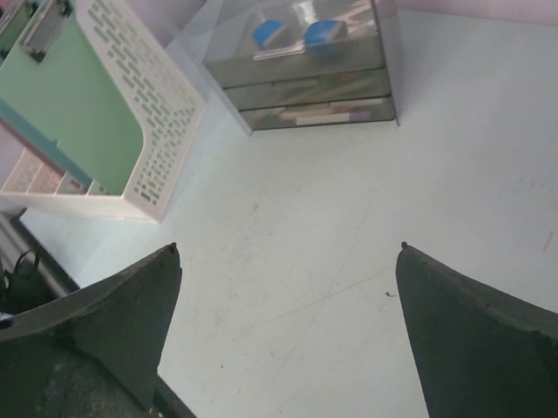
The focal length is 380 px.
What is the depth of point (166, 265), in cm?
12.9
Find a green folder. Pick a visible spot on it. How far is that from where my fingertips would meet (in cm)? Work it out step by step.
Where the fingertips would meet: pixel (287, 252), depth ~ 14.9 cm
Green folder: pixel (56, 86), depth ~ 46.4 cm
Forward = object depth - fingertip depth = 46.4 - 14.9 = 31.5 cm
Right of the fingertips ~ -29.2 cm
Down from the fingertips ~ -17.0 cm
Distance = sqrt(forward**2 + right**2 + down**2) = sqrt(31.5**2 + (-29.2)**2 + (-17.0)**2) = 46.2 cm
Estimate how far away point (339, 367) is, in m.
0.424
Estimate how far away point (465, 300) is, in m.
0.091
